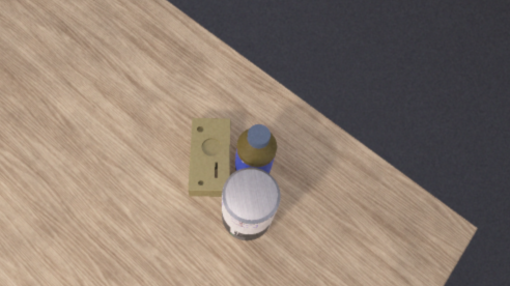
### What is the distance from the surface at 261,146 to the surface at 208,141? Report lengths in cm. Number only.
12.3

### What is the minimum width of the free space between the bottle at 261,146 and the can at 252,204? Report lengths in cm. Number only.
1.4

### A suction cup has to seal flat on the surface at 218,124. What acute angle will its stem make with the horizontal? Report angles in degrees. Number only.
90

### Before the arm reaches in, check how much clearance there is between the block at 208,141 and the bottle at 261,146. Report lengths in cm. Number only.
0.8

